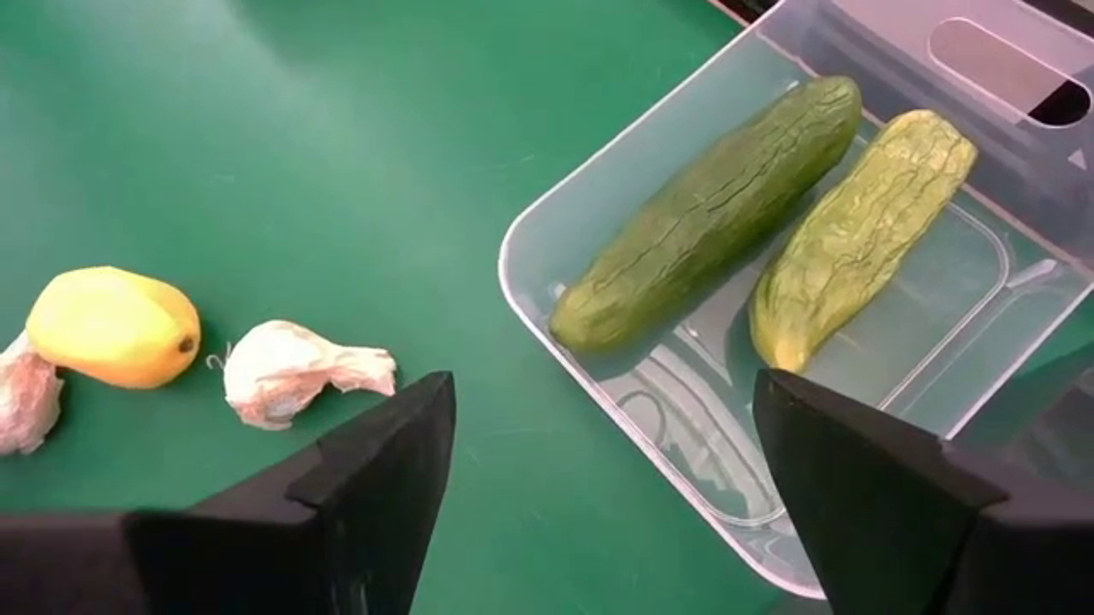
Q: Provide the 3D position vector of the lemon in the camera's frame, axes x right, y up, z backward, in centimetres.
A: (-18.0, -0.7, -22.8)
Q: position of the green cucumber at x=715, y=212 wrt camera, x right, y up, z backward, units centimetres?
A: (6.5, 3.5, -21.2)
